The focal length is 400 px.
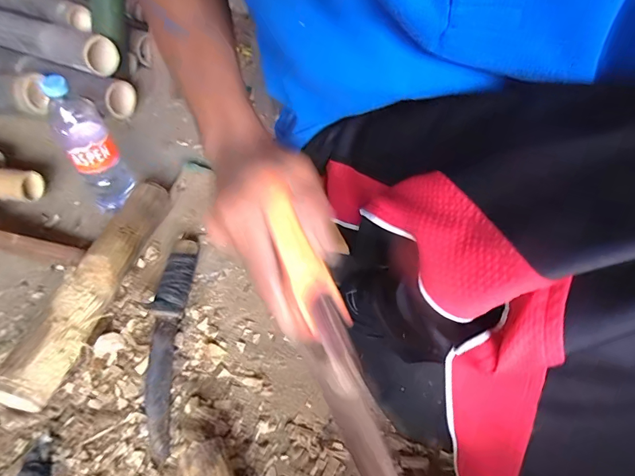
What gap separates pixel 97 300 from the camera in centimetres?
53.1

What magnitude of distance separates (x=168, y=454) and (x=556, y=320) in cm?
43.8

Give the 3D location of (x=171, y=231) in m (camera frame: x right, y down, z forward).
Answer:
(-0.237, -0.010, 0.660)

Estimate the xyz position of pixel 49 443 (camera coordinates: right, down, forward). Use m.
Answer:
(-0.293, 0.225, 0.445)

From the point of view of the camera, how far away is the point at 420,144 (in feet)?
0.85

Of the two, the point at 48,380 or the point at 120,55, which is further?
the point at 120,55

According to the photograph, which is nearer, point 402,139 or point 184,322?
point 402,139

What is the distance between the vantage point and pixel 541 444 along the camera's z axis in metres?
0.24

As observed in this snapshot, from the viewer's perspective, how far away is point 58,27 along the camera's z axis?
33.55 inches

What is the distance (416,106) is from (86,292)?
0.47 meters

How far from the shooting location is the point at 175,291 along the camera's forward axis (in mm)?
561

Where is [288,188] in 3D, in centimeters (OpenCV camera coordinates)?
(-2.0, -3.4, 28.1)

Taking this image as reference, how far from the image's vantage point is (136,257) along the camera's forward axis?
616 mm

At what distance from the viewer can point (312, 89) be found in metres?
0.32

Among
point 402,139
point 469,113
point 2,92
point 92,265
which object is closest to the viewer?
point 469,113

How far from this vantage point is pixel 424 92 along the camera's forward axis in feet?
0.86

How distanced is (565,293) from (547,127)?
0.08m

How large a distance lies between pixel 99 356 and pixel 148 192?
0.851ft

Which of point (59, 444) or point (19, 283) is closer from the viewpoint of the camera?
point (59, 444)

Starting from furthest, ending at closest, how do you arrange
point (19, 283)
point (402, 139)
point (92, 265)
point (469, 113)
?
1. point (19, 283)
2. point (92, 265)
3. point (402, 139)
4. point (469, 113)

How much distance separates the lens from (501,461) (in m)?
0.26

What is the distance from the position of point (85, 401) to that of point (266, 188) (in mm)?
391

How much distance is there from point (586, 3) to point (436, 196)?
10.3cm
